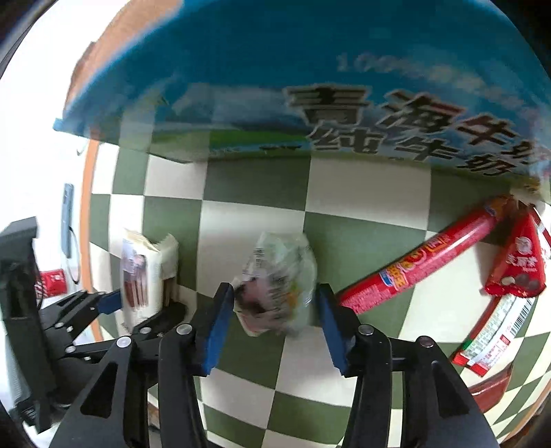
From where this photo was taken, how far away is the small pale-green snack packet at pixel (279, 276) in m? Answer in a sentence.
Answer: The camera sees the small pale-green snack packet at pixel (279, 276) at a depth of 0.113 m.
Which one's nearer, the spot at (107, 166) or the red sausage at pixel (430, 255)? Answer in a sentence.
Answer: The spot at (107, 166) and the red sausage at pixel (430, 255) differ in depth, and the closer of them is the red sausage at pixel (430, 255).
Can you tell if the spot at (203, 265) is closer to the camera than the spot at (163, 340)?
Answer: Nope
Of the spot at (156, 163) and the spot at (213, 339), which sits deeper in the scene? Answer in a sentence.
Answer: Of the spot at (156, 163) and the spot at (213, 339), the more distant from the viewpoint is the spot at (156, 163).
